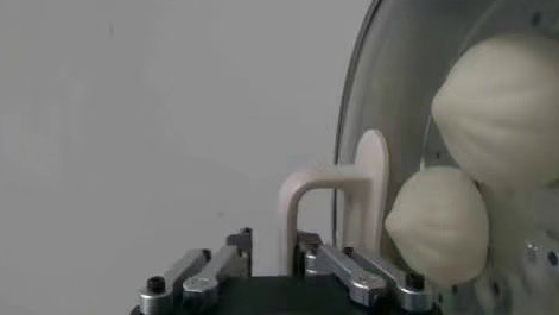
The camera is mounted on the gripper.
Prompt: Check whether the width of the steamed baozi near (437,224) is under 11 cm.
Options: Yes | No
Response: Yes

Prompt: depth from camera for the steamed baozi near (437,224)
Options: 50 cm | 24 cm
Response: 24 cm

